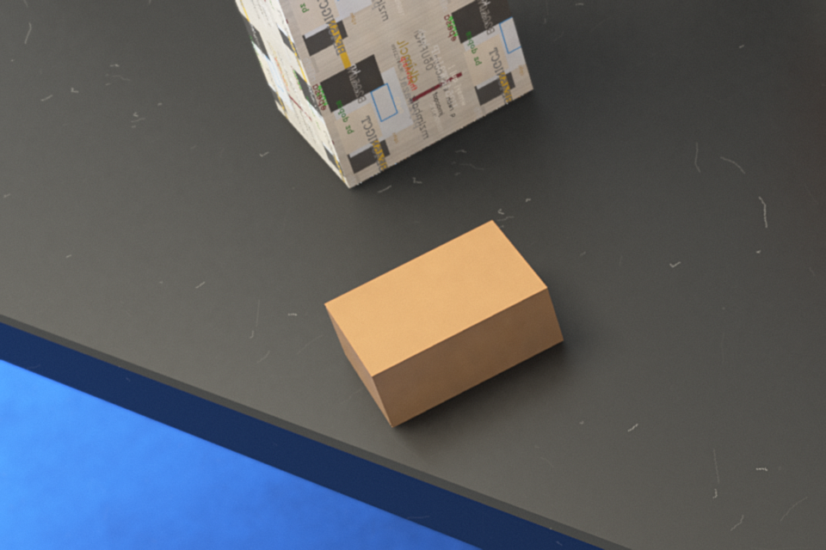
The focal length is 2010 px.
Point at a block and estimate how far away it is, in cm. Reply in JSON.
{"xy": [444, 322], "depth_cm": 63.4}
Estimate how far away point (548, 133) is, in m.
0.730
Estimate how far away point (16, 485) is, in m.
1.726
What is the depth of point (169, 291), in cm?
72.2
